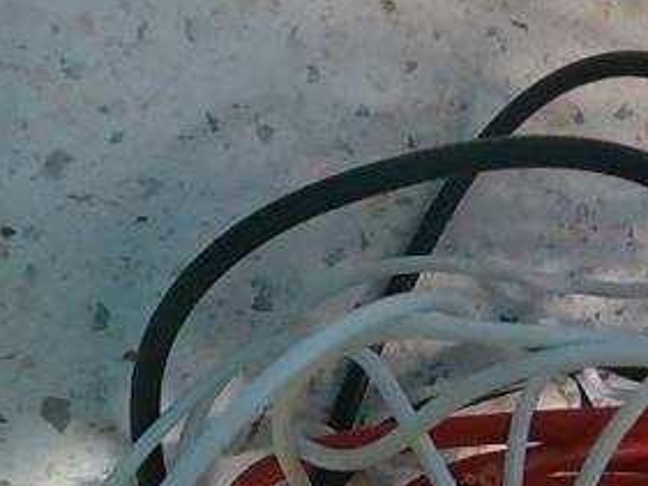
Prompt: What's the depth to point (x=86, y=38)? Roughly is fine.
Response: 10 centimeters.

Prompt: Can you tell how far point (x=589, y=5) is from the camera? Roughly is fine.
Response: 13 centimeters.

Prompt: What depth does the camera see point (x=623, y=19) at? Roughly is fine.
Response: 13 centimeters.

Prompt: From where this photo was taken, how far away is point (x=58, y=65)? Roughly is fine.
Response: 10 centimeters.

